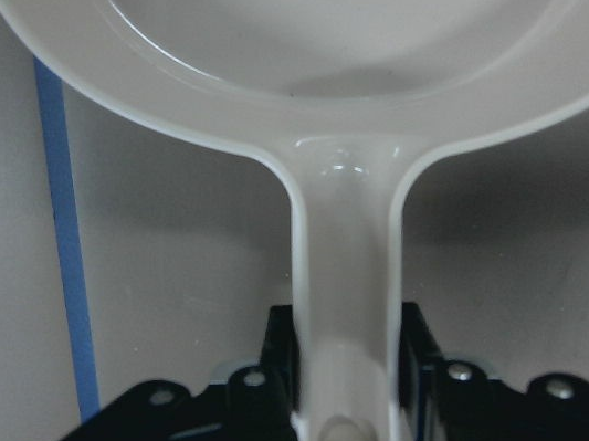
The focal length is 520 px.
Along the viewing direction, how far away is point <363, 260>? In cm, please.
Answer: It's about 15.4 cm away.
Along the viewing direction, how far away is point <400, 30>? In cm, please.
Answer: It's about 18.5 cm away.
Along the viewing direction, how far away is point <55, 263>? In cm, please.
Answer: It's about 22.1 cm away.
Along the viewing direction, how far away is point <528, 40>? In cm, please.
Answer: It's about 18.3 cm away.
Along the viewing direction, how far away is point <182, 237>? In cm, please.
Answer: It's about 21.5 cm away.
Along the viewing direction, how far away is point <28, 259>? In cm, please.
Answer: It's about 22.1 cm away.
